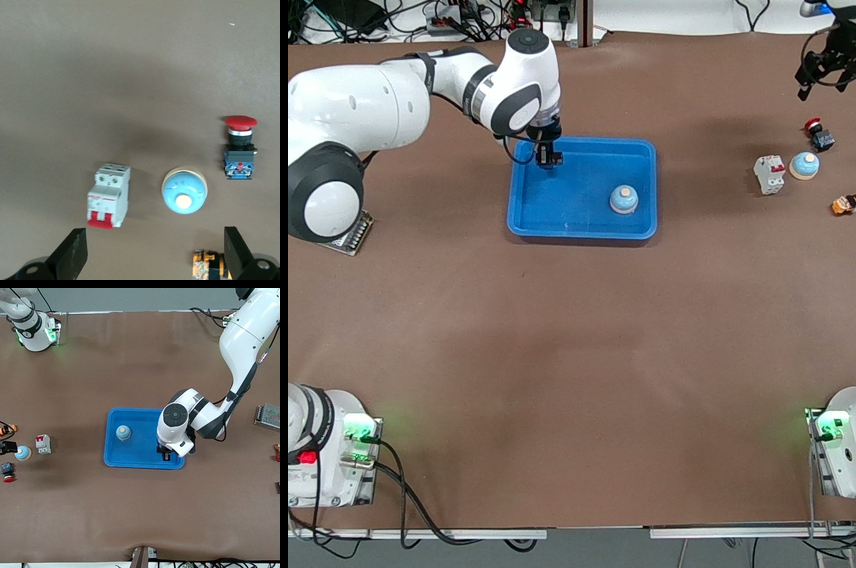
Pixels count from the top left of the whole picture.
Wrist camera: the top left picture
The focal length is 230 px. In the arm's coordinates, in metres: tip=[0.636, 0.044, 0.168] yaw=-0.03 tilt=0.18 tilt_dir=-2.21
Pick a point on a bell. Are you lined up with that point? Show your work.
Bell: at (183, 190)
Going straight down, the gripper lands at: (174, 156)
Offset right in the image ~ 0.015 m
Offset up in the image ~ -0.035 m
Image right, in the arm's axes = (cos(yaw), sin(yaw)) = (cos(-0.03), sin(-0.03)) = (1.000, -0.030)
Image up, in the arm's axes = (-sin(yaw), cos(yaw)) = (0.030, 1.000)
Move = offset right * image right + offset up * image up = 0.015 * (1.000, -0.030) + (-0.035) * (0.030, 1.000) = (0.014, -0.035) m
Goal = tip + move = (0.636, 0.044) + (0.014, -0.035) = (0.650, 0.009) m
Distance to move = sqrt(0.014**2 + (-0.035)**2) = 0.038 m
Lined up (within 0.02 m)? 0.038 >= 0.02, so no
